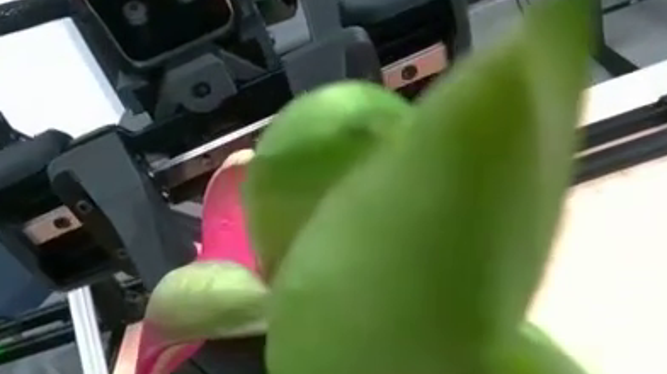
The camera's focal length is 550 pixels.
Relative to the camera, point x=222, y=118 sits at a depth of 18.3 cm.
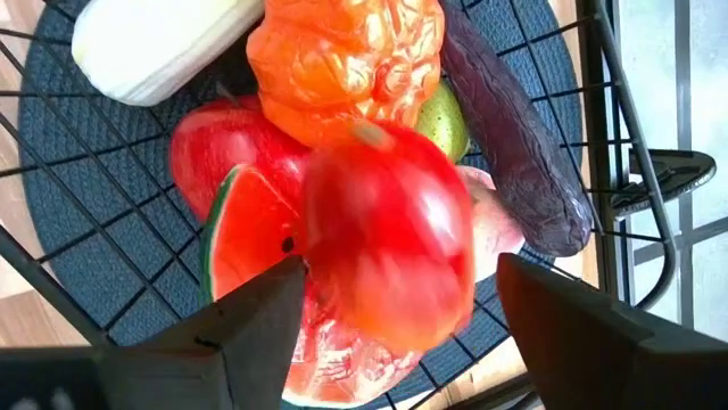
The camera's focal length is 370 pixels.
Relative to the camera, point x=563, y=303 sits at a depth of 7.4 cm.
